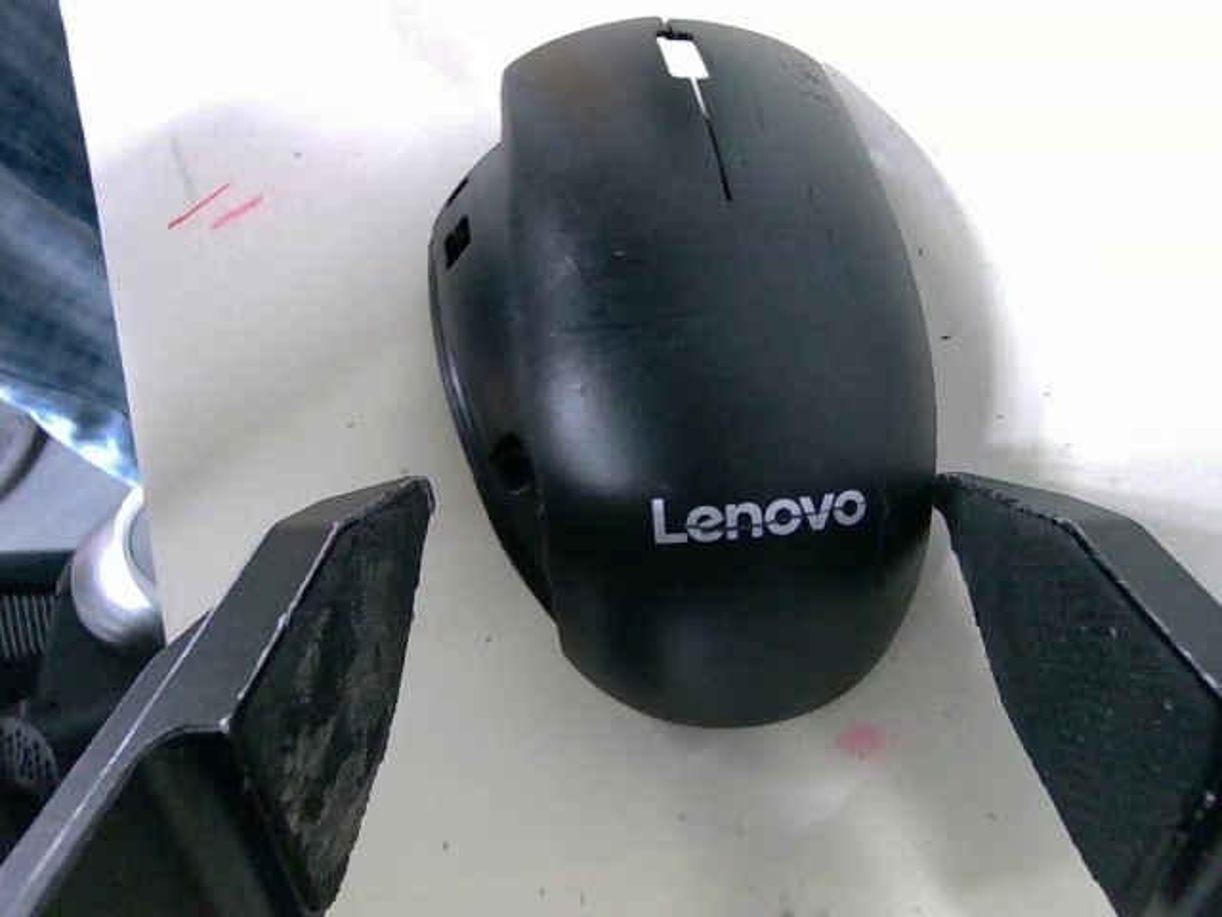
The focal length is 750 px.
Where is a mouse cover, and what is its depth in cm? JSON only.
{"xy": [705, 346], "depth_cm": 9.5}
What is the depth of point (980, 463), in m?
0.117
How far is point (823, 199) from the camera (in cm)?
10.6
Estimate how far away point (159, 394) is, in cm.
18.5
